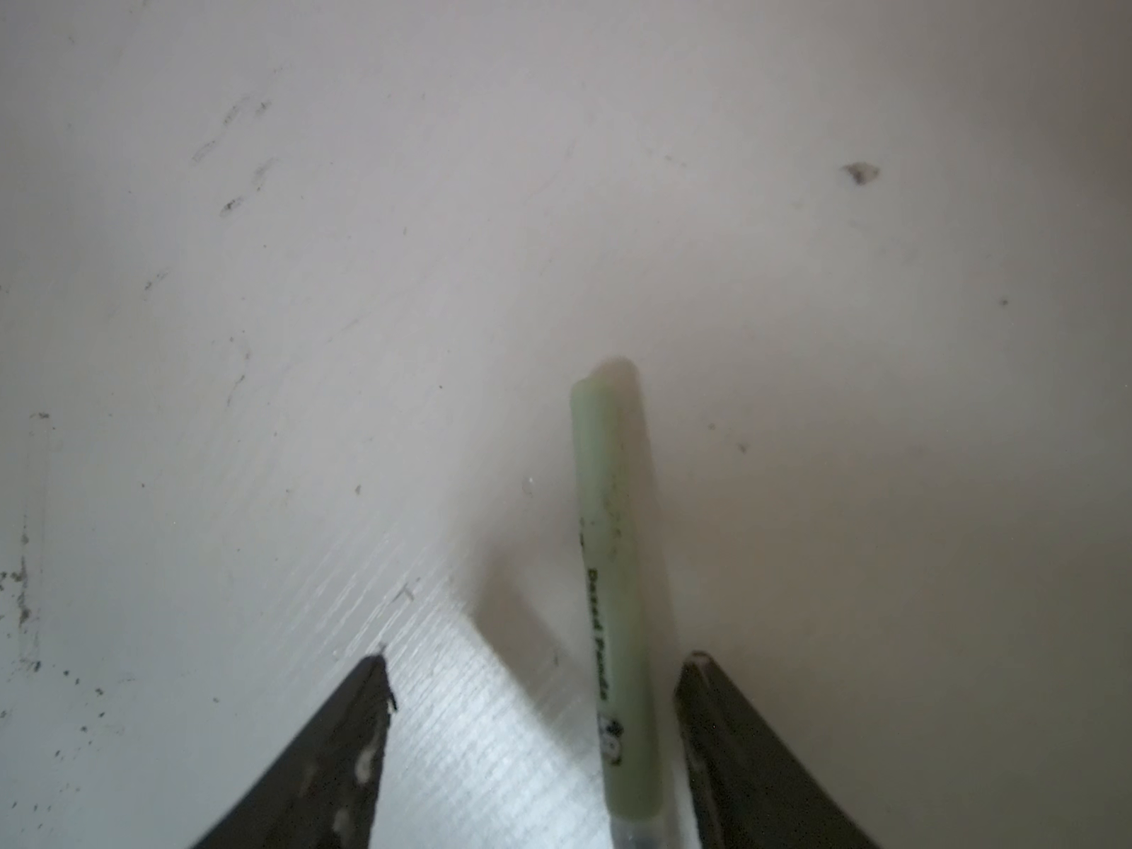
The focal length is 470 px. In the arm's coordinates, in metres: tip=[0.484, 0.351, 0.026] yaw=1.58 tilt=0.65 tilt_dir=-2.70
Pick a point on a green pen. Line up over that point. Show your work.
Green pen: pixel (616, 552)
Spot straight below the gripper: (551, 656)
Offset right in the picture ≈ 0.017 m
Offset up in the picture ≈ 0.024 m
Picture right, in the arm's axes = (cos(yaw), sin(yaw)) = (cos(1.58), sin(1.58)) = (-0.009, 1.000)
Picture up, in the arm's axes = (-sin(yaw), cos(yaw)) = (-1.000, -0.009)
Move = offset right × picture right + offset up × picture up = 0.017 × (-0.009, 1.000) + 0.024 × (-1.000, -0.009) = (-0.024, 0.017) m
Target = tip + move = (0.484, 0.351) + (-0.024, 0.017) = (0.460, 0.368) m
Distance to move = √((-0.024)² + 0.017²) = 0.029 m
Lined up before moving (within 0.02 m)? 0.029 ≥ 0.02, so no
